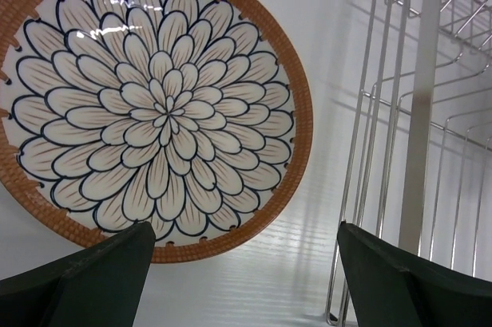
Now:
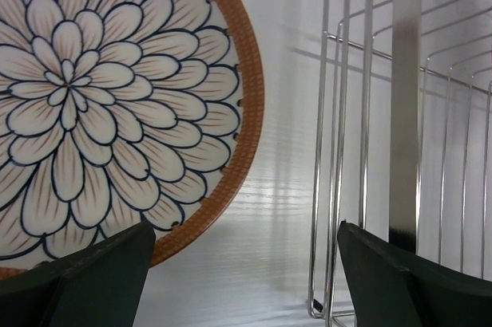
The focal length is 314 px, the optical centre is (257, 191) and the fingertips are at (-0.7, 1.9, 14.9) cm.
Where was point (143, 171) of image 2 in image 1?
[211, 184]
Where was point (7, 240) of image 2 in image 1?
[113, 219]
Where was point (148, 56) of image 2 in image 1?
[226, 99]
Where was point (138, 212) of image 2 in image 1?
[204, 214]
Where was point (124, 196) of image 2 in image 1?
[194, 201]
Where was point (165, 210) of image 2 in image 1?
[225, 216]
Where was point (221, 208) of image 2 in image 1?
[270, 219]
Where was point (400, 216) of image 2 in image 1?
[407, 241]
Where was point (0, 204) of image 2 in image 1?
[110, 193]
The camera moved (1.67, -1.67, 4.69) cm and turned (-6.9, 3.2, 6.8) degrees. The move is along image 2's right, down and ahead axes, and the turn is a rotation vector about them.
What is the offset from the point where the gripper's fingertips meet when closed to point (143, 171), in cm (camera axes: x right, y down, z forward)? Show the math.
In image 1: (211, 184)
Lens distortion: small
Corrected for the turn = (211, 184) rotated by (6.9, -3.2, -6.8) degrees = (190, 152)
Shift in x = 190 - 143 = 47 px
Pixels from centre = 190 - 257 = -67 px
Depth = (focal length * move right - pixels from centre * move ahead) / shift = (314 * 1.67 - (-67) * 4.69) / 47 = (524.38 - (-314.23)) / 47 = 838.61 / 47 = 17.8 cm
Right of the camera = (x - centre x) * depth / focal length = (143 - 257) * 17.8 / 314 = -6.5 cm
Down from the camera = (y - centre y) * depth / focal length = (171 - 191) * 17.8 / 314 = -1.1 cm
From the fingertips = (right, down, depth) - fingertips = (-6.5, -1.1, 17.8) - (-0.7, 1.9, 14.9) = (-5.8, -3.0, 2.9) cm
If I closed now, would that point be between the fingertips? no
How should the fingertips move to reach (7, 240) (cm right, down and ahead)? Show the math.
In image 1: (113, 219)
Lens distortion: small
Corrected for the turn = (113, 219) rotated by (6.9, -3.2, -6.8) degrees = (95, 200)
Shift in x = 95 - 7 = 88 px
Pixels from centre = 95 - 257 = -162 px
Depth = (focal length * move right - pixels from centre * move ahead) / shift = (314 * 1.67 - (-162) * 4.69) / 88 = (524.38 - (-759.78)) / 88 = 1284.16 / 88 = 14.6 cm
Right of the camera ≈ -11.8 cm
Down from the camera ≈ 2.3 cm
From the fingertips = (right, down, depth) - fingertips = (-11.8, 2.3, 14.6) - (-0.7, 1.9, 14.9) = (-11.1, 0.4, -0.3) cm
If I closed now, would that point be between the fingertips? no
